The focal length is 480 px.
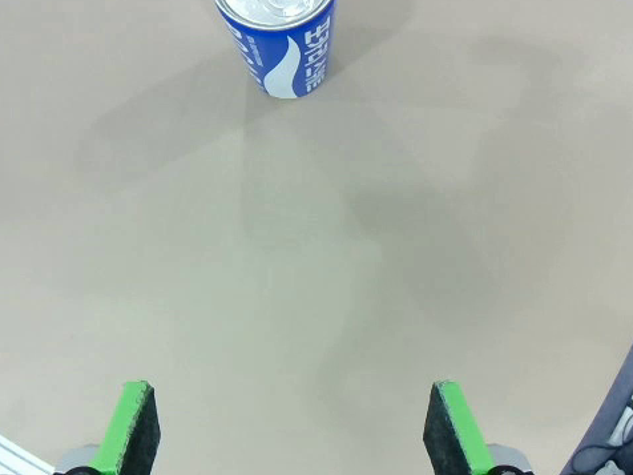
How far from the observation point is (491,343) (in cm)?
33.5

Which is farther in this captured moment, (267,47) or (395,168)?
(395,168)

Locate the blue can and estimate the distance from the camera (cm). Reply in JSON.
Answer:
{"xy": [273, 21], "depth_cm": 18.7}

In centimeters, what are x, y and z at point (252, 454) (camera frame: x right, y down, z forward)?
(-4.8, 16.4, 34.0)

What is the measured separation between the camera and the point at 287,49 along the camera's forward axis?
0.213 meters

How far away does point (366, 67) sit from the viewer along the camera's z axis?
12.49 inches

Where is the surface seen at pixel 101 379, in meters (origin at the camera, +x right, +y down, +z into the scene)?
(-0.164, 0.107, 0.333)

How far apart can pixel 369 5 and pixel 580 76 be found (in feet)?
0.549

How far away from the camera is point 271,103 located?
0.318m

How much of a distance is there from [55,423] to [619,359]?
47.0 centimetres

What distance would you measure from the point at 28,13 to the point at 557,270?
45.4cm

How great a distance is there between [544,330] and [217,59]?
1.010ft

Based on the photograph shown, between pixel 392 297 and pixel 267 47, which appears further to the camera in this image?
pixel 392 297

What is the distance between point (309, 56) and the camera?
0.234 metres

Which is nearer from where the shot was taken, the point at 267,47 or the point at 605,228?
the point at 267,47

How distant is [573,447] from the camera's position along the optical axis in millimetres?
344

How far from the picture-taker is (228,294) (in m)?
0.329

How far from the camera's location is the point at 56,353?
13.04 inches
